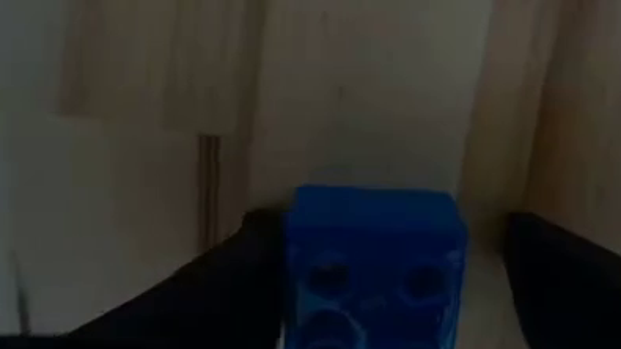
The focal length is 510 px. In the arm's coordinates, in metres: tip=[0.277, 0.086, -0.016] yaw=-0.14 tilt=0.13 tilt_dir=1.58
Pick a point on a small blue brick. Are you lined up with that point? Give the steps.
Small blue brick: pixel (374, 283)
Going straight down, the gripper lands at: (405, 236)
Gap right in the image ≈ -0.006 m
Gap up in the image ≈ 0.003 m
Image right, in the arm's axes = (cos(yaw), sin(yaw)) = (cos(-0.14), sin(-0.14)) = (0.990, -0.140)
Image up, in the arm's axes = (-sin(yaw), cos(yaw)) = (0.140, 0.990)
Move = gap right × image right + gap up × image up = -0.006 × (0.990, -0.140) + 0.003 × (0.140, 0.990) = (-0.006, 0.004) m
New position = tip + move = (0.277, 0.086) + (-0.006, 0.004) = (0.271, 0.090) m
Length of the move = √((-0.006)² + 0.004²) = 0.007 m
Lined up (within 0.02 m)? 0.007 < 0.02, so yes
